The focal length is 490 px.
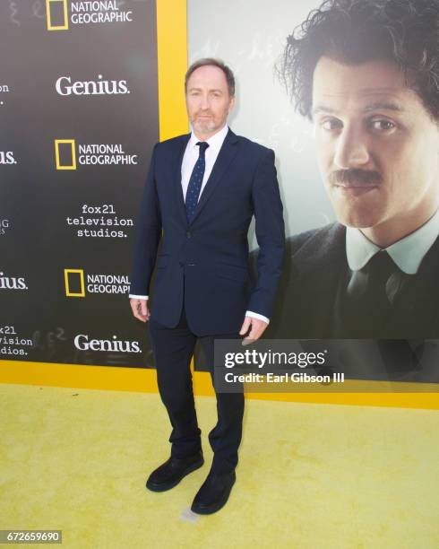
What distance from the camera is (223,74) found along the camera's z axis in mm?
1810

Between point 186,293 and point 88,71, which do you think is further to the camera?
point 88,71

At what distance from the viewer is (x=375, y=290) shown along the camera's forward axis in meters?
2.69

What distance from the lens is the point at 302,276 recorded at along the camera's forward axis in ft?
8.97

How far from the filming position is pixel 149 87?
8.61 feet

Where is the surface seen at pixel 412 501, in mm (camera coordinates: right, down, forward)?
(797, 934, 2039)

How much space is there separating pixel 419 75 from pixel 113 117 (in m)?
1.58

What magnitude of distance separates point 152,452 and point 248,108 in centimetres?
180

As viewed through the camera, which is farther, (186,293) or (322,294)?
(322,294)

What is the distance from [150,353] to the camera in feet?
9.67

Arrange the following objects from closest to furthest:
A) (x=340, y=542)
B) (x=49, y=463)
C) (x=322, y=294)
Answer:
(x=340, y=542)
(x=49, y=463)
(x=322, y=294)

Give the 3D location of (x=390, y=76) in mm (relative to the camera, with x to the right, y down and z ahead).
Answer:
(837, -968, 2420)

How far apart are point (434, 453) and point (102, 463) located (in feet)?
5.20

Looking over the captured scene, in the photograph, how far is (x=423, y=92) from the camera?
2.42 m

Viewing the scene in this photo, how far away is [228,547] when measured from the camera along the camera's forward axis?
1.78 metres

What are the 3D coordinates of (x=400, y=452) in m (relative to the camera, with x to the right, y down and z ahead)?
(0.87, 0.86, 2.39)

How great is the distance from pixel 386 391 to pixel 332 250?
0.87 m

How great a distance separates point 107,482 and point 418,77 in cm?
238

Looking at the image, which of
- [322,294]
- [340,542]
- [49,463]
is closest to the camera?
[340,542]

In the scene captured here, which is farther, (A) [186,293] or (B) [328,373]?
(B) [328,373]

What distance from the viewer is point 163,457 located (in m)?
2.34

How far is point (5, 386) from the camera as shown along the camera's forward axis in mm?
3080

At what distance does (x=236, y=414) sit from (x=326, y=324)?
1.00 m
